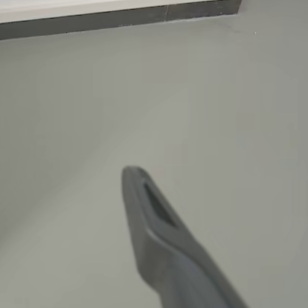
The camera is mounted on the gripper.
**How far away from the viewer does the spot at pixel x=139, y=3 sit, in mm? Format: JSON**
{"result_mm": 868}

**which is nearer, the spot at pixel x=6, y=188 or the dark skirting located at x=97, y=18
Format: JSON**
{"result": "spot at pixel x=6, y=188"}

**In this image, which is closer: the spot at pixel x=136, y=44 or the spot at pixel x=20, y=150? Format: JSON**
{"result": "spot at pixel x=20, y=150"}

**Need the closer of the spot at pixel x=101, y=221 and the spot at pixel x=118, y=73 to the camera. Format: JSON**
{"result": "spot at pixel x=101, y=221"}

